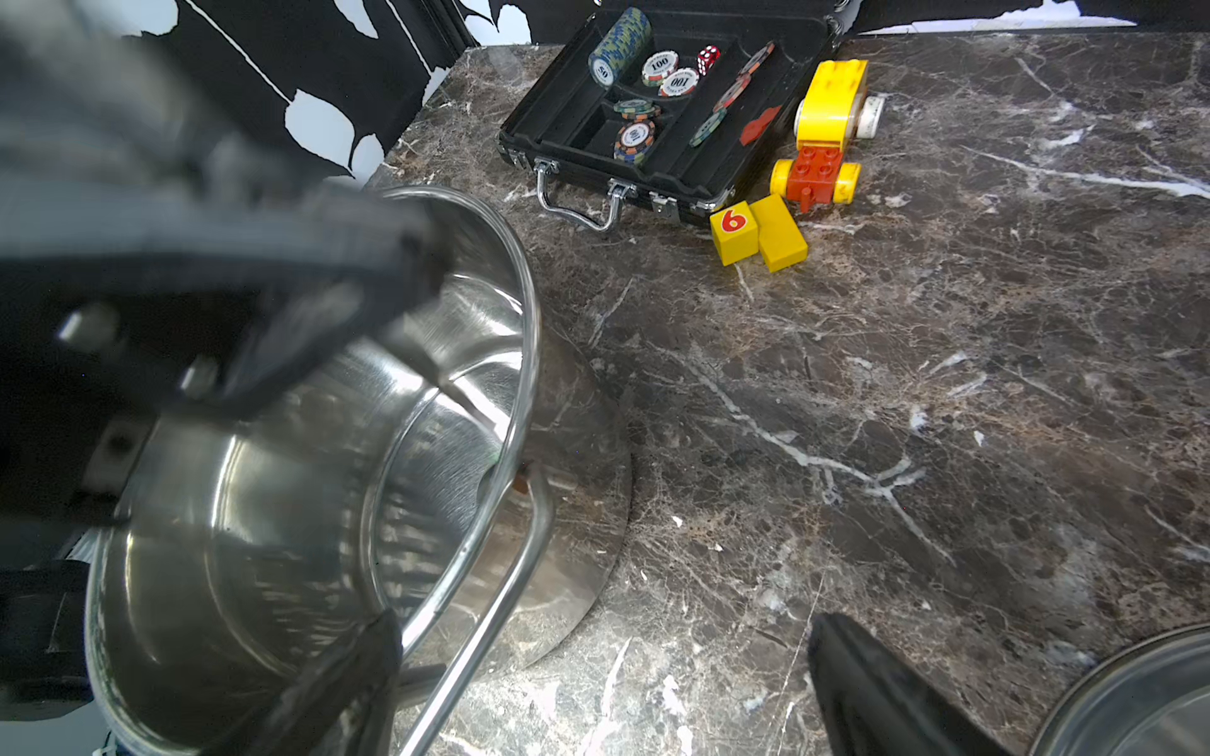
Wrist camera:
> What's the camera's distance to the toy car, in millimetres? Tell me briefly.
I'd say 302 mm.
> The yellow block width, in millimetres? Tell me briefly.
About 33 mm.
> Camera-to-yellow block range, in millimetres? Tell me briefly.
Roughly 329 mm from the viewpoint.
